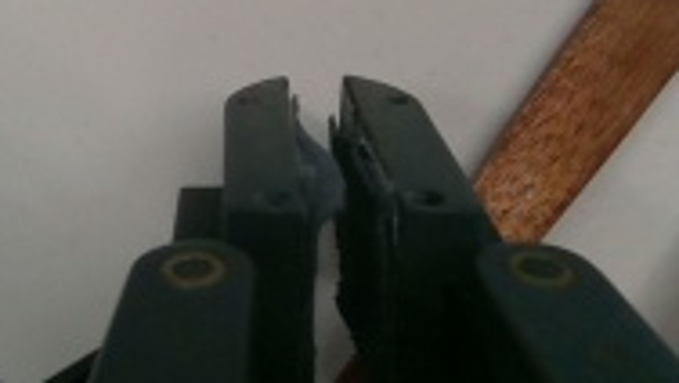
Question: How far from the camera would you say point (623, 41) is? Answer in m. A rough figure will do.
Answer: 0.12 m

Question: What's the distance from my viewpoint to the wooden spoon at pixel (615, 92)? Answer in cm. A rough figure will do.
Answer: 12 cm

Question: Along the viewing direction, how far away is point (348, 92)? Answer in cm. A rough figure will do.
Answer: 9 cm

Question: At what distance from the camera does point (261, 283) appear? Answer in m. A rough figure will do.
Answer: 0.08 m

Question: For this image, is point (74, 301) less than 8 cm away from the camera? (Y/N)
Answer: N

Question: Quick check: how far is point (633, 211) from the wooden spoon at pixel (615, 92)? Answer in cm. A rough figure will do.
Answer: 2 cm

